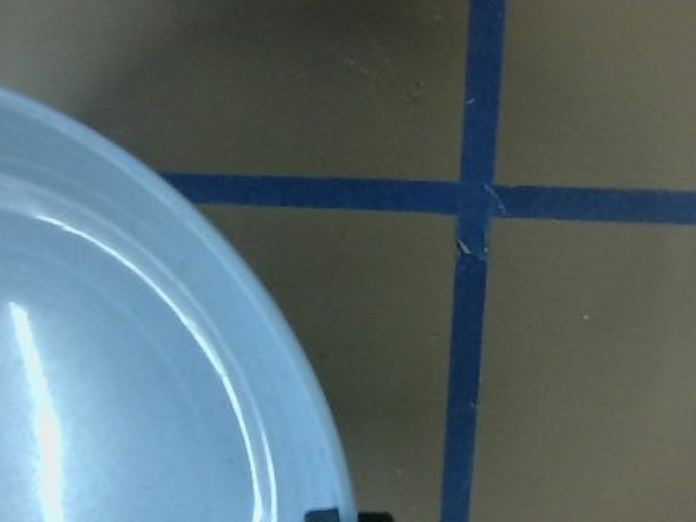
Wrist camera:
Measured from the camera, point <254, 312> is 6.5 inches away.
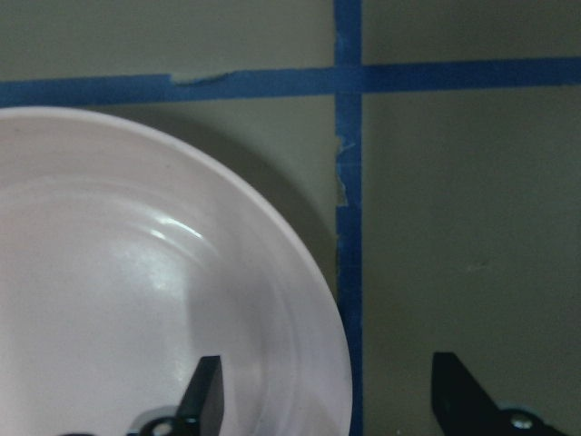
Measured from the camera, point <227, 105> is 6.3 inches away.
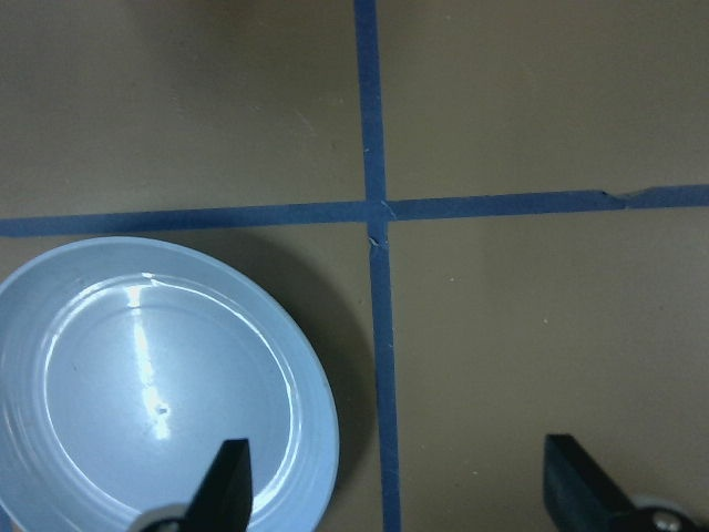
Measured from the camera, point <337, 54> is 9.3 inches away.
